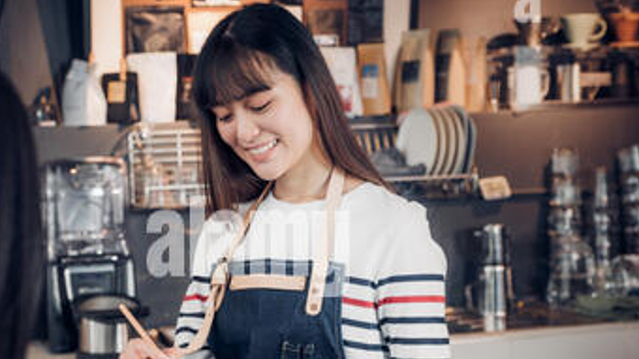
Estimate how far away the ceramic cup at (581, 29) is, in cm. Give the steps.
Edge pixels: (562, 28), (607, 28)
Physical size ≈ 17.3 cm
Size in the image = 607 − 562 = 45 px
Focal length ≈ 760 px
Depth = focal length × physical size ÷ size in the image = 760 × 17.3 ÷ 45 = 292.2 cm
